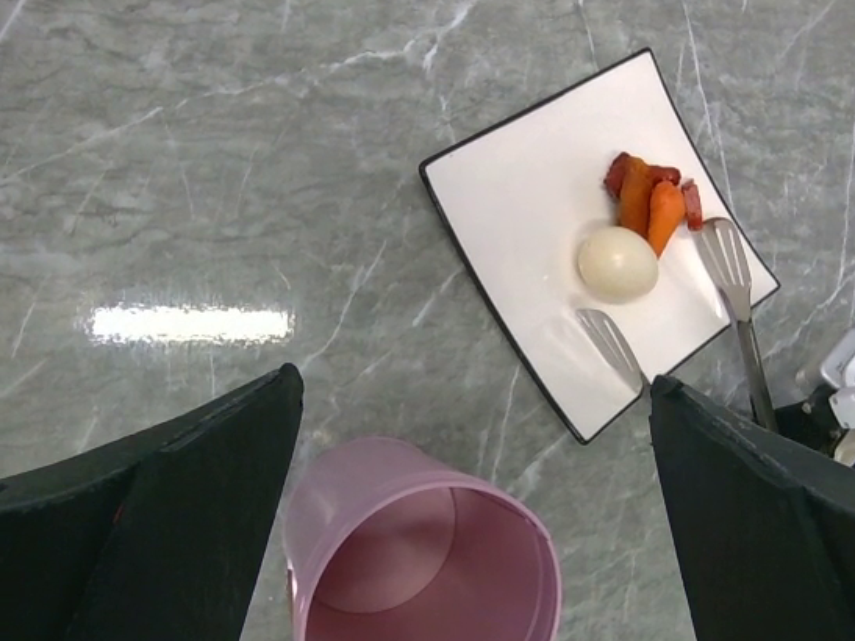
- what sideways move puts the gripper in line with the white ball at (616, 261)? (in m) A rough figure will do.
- right: 0.08 m
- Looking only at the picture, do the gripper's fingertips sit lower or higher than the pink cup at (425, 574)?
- higher
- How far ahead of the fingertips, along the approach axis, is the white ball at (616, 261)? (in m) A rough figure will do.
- 0.21 m
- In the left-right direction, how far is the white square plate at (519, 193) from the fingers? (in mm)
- right: 17 mm
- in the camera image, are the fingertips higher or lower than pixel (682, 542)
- higher
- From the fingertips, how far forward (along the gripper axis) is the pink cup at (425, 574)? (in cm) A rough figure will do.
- 3 cm
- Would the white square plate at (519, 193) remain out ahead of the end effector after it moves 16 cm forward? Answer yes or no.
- yes
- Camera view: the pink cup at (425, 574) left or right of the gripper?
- left
